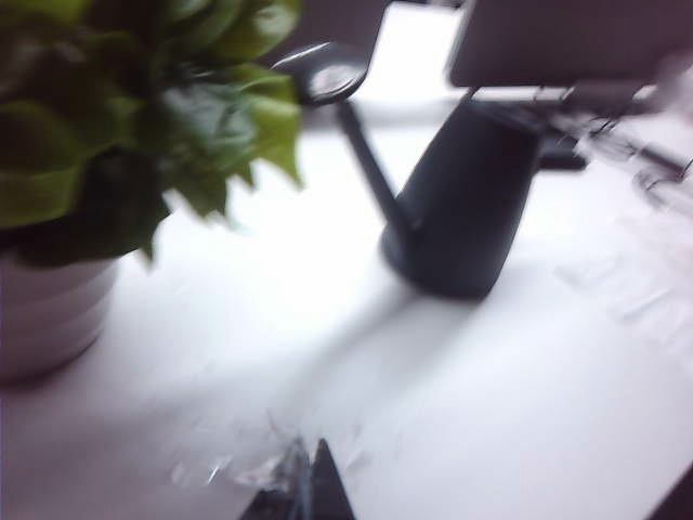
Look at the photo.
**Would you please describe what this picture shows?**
A slightly blurry view of a white surface with a leafy green plant in a pale pot on the left, a dark watering can beyond it, and some clear, crinkled material and dark items around them.

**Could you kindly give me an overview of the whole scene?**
The photo looks across a bright white surface holding a green plant in a pale ridged pot and a dark watering can with a long spout. Behind the can are a dark panel-like object and what look like cables, with some pale, see-through material on the right. The dark tips of a gripper appear at the bottom, and the image is rather blurry.

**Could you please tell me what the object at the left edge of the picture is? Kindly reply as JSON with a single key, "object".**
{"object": "potted plant"}

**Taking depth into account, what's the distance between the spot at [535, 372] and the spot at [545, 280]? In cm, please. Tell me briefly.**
Somewhere around 16.1 centimetres.

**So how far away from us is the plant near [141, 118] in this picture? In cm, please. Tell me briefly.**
Close to 19.2 centimetres.

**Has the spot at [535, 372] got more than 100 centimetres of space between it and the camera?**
no

